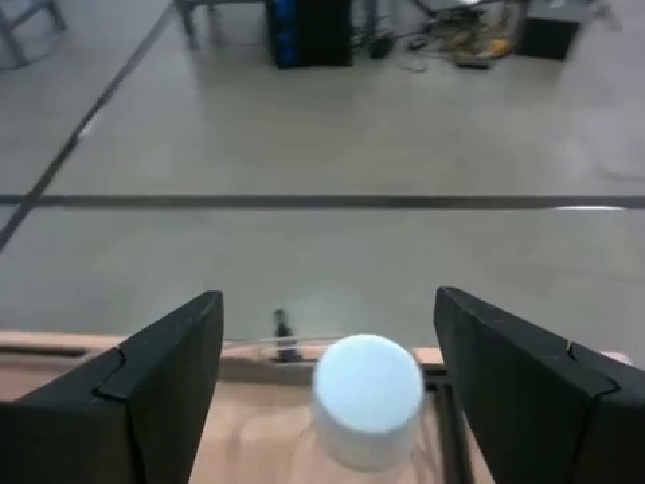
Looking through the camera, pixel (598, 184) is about 74 in away.
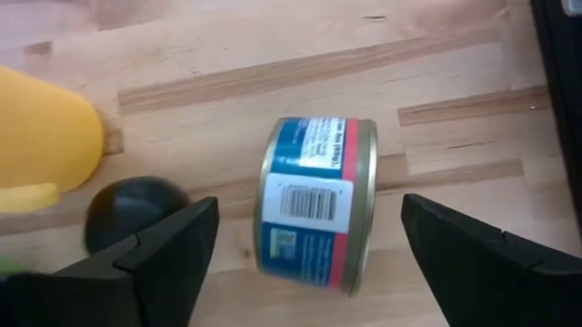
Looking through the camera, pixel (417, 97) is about 8 in away.
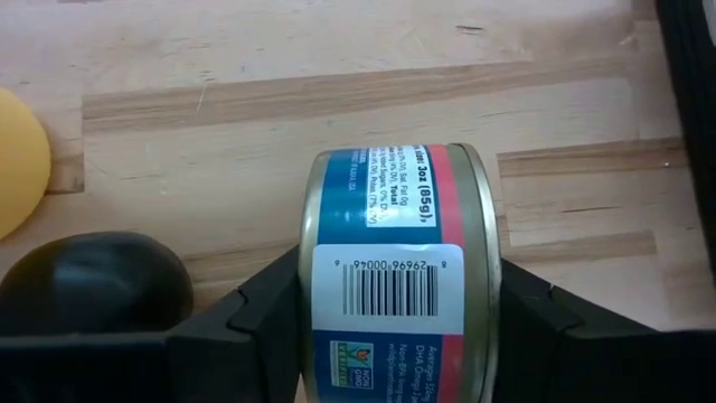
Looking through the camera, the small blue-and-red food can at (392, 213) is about 3 in away.
